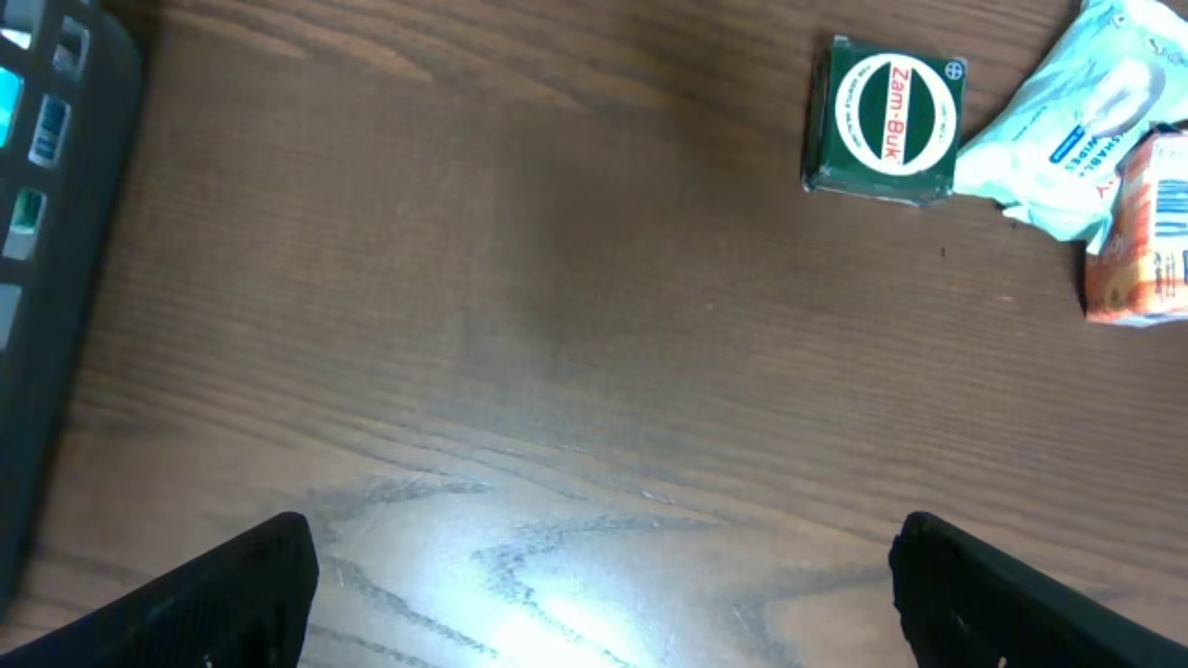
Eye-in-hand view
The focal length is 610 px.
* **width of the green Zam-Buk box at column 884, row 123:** 6.4 centimetres
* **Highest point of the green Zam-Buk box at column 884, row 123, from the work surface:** 2.6 centimetres
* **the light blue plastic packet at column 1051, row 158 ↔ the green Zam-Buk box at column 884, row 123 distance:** 7.5 centimetres
